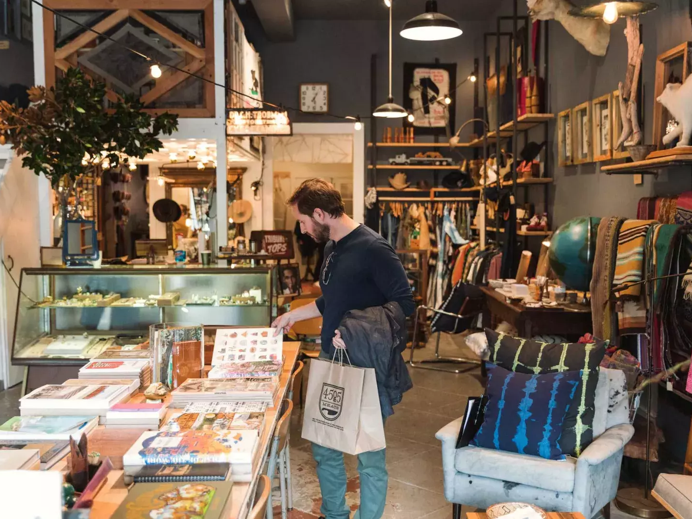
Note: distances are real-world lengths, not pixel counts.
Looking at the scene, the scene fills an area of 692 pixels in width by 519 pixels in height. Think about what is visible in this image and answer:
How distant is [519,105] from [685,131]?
3.44 meters

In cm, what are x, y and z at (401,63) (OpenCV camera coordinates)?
(80, -278, 960)

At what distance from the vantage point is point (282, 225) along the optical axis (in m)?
12.5

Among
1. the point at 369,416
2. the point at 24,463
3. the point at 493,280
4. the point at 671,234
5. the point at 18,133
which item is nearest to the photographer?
the point at 24,463

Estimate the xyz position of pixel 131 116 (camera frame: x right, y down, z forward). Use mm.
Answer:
(-1774, -1187, 5647)

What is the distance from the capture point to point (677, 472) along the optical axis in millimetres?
4003

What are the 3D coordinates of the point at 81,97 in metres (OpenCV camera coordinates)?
(-2.08, -1.27, 5.39)

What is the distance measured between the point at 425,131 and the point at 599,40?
15.1 feet

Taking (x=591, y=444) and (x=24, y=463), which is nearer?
(x=24, y=463)

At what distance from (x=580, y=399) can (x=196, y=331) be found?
5.69 feet

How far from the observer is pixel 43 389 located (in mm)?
2457

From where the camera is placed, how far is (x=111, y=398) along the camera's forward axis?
7.74 ft

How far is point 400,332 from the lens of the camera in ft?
9.36

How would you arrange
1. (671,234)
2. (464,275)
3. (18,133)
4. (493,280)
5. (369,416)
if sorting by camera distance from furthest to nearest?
(464,275)
(493,280)
(18,133)
(671,234)
(369,416)

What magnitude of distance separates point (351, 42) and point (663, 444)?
7083 mm

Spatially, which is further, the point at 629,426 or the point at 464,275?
the point at 464,275

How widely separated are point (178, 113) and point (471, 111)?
469 cm

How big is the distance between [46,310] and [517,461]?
4199 millimetres

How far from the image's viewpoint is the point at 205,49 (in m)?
6.62

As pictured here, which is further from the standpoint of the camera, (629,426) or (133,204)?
(133,204)

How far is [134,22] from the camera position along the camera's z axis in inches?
263

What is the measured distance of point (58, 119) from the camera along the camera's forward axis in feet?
17.7

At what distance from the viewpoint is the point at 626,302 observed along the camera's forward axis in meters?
3.96
